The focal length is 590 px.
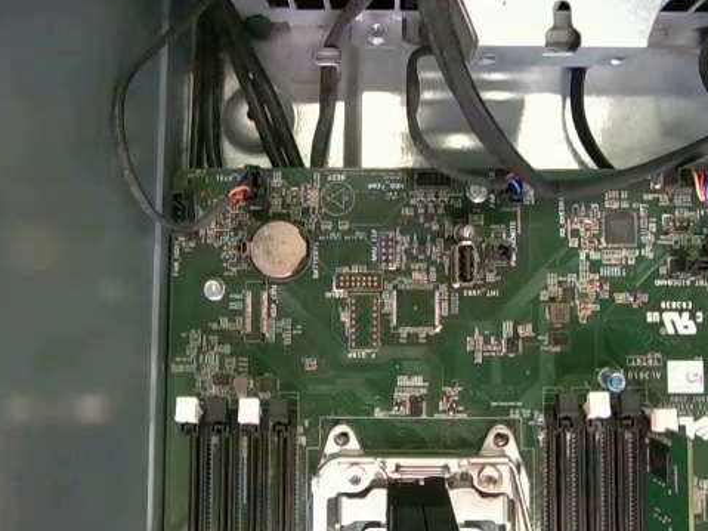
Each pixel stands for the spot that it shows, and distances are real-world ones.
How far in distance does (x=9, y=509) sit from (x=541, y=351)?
162 mm

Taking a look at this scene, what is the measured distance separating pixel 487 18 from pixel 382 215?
0.091 m

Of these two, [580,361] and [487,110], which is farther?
[580,361]

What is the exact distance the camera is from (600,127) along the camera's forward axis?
0.223 m

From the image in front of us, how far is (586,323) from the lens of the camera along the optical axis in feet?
0.674

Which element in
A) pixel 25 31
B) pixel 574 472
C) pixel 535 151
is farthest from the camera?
pixel 535 151

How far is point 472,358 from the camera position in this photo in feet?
0.678

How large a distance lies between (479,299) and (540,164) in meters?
0.060

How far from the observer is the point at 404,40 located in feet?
0.754

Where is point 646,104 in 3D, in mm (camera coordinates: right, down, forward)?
(115, -63, 223)

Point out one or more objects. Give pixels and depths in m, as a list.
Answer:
- green motherboard [432, 303]: 0.209 m

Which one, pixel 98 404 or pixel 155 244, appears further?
pixel 155 244

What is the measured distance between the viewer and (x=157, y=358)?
20.6 cm

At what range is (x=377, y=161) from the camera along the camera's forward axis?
22.7cm

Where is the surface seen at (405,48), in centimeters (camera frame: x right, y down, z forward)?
(2.1, -8.6, 23.0)

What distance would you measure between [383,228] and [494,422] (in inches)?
3.12

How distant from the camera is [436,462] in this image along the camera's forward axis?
199 millimetres

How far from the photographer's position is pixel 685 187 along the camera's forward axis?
0.206 metres
